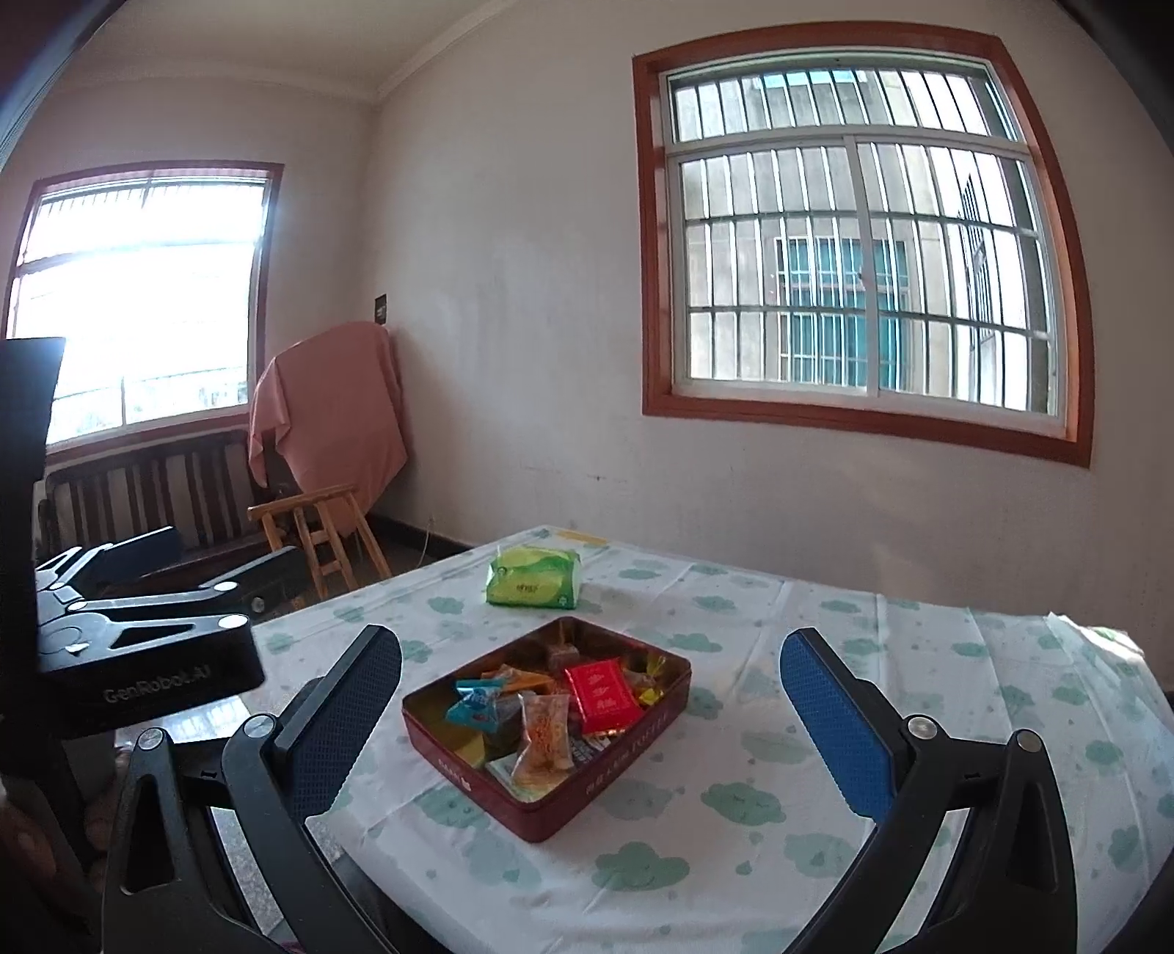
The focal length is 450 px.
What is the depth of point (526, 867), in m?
0.24
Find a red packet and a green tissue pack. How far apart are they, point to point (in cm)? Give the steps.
Red packet: pixel (602, 694), depth ≈ 40.3 cm
Green tissue pack: pixel (535, 577), depth ≈ 64.8 cm
Difference in the image plane ≈ 11.6 cm
Depth difference = 64.8 − 40.3 = 24.5 cm
Distance = √(difference in the image plane² + depth difference²) = √(11.6² + 24.5²) = 27.1 cm
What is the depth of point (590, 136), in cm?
145.2
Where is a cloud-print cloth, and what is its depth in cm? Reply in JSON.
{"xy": [807, 770], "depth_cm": 31.6}
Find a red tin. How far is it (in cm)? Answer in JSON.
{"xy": [598, 773], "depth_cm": 30.4}
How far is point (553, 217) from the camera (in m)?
1.64
